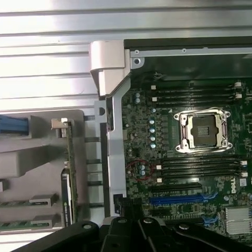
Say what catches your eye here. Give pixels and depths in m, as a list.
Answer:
- open processor socket [200,132]: 0.365 m

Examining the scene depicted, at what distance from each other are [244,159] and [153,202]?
0.592 ft

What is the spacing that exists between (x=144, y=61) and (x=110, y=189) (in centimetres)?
13.7

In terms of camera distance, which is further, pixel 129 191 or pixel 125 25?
pixel 125 25

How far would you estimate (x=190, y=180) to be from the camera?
1.190 ft

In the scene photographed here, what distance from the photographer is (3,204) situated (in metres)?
0.34

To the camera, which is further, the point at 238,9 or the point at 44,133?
the point at 238,9

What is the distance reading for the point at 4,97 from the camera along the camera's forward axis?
1.216 ft

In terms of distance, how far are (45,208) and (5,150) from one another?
0.12m

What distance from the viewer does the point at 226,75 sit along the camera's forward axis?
13.56 inches

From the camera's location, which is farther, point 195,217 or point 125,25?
point 125,25

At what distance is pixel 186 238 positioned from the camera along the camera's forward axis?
0.09m

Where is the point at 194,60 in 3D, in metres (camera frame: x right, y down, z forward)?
(0.079, -0.076, 0.242)

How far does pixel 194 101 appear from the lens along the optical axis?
0.37 meters

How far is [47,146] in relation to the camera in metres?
0.36

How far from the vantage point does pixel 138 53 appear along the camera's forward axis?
0.22 m

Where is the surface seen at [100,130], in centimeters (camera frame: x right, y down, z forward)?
(-4.5, 0.8, 36.2)

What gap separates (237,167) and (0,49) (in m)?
0.48
